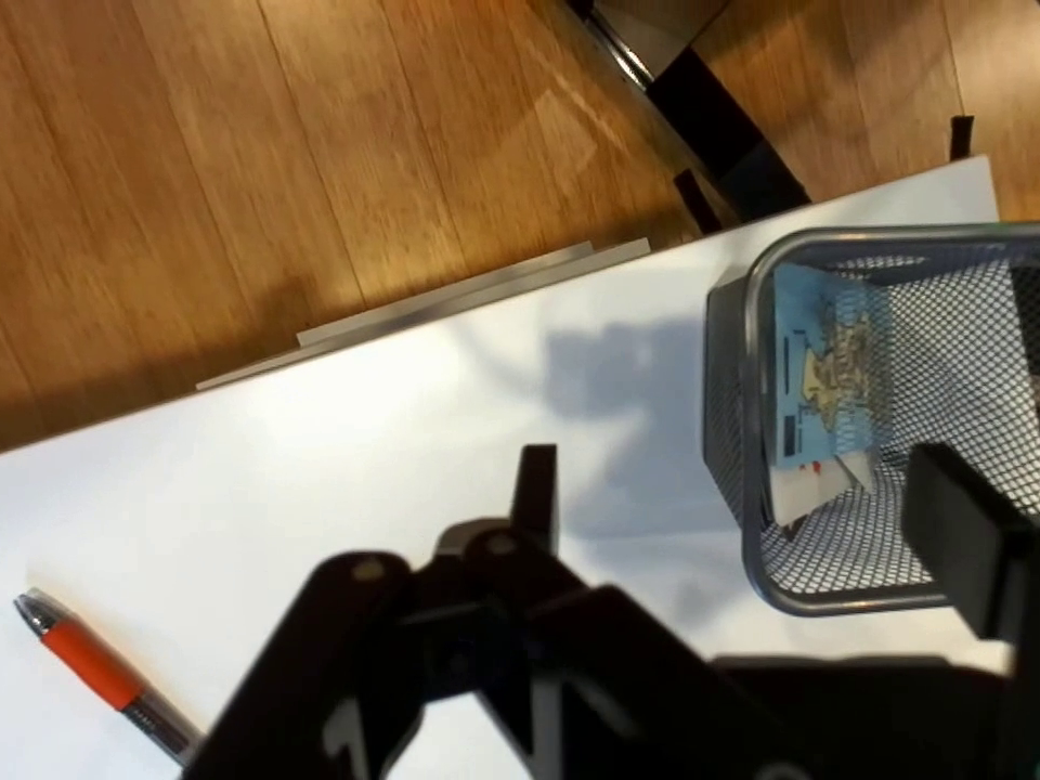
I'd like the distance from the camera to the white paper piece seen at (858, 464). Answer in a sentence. In this image, the depth of the white paper piece seen at (858, 464) is roughly 27.1 centimetres.
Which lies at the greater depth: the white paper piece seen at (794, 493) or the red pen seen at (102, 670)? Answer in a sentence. Measured from the camera, the farther of the white paper piece seen at (794, 493) and the red pen seen at (102, 670) is the red pen.
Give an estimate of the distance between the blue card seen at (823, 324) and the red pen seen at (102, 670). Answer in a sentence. The red pen seen at (102, 670) lies at a distance from the blue card seen at (823, 324) of about 28.1 centimetres.
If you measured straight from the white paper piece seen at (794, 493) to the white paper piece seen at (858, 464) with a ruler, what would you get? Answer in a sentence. The white paper piece seen at (858, 464) lies at a distance from the white paper piece seen at (794, 493) of about 4.9 centimetres.
